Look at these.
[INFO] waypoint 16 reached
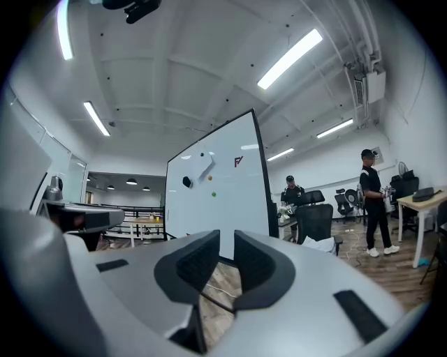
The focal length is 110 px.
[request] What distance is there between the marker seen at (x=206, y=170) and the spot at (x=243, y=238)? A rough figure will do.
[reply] I get 0.71 m.
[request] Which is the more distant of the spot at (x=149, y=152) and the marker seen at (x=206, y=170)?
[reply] The spot at (x=149, y=152), I'd say.
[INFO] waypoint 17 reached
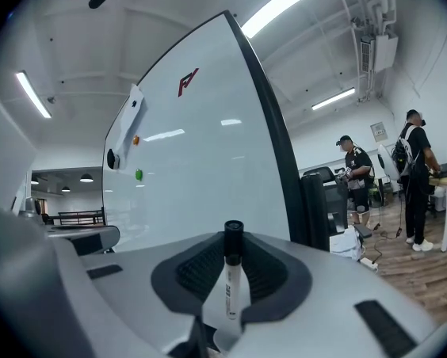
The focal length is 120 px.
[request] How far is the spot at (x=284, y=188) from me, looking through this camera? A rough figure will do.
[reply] About 0.12 m from the camera.
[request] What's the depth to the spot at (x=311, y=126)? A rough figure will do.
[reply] Its depth is about 3.53 m.
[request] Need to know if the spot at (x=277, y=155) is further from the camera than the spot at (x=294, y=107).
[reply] No.
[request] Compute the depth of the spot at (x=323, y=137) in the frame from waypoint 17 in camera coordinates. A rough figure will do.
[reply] 3.25 m, roughly.
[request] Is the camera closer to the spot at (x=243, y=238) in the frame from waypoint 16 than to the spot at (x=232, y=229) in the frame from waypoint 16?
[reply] Yes.
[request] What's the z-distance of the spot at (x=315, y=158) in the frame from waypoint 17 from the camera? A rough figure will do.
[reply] Around 3.55 m.
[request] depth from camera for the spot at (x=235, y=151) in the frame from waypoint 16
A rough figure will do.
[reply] Its depth is about 0.63 m.
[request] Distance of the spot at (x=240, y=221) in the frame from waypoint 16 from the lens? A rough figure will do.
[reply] The depth is 0.53 m.
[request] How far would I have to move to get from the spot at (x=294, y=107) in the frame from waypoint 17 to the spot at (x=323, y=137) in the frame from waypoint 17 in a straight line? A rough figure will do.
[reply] Around 1.52 m.
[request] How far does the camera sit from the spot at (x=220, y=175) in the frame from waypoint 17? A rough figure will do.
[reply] The spot at (x=220, y=175) in the frame from waypoint 17 sits about 0.16 m away.
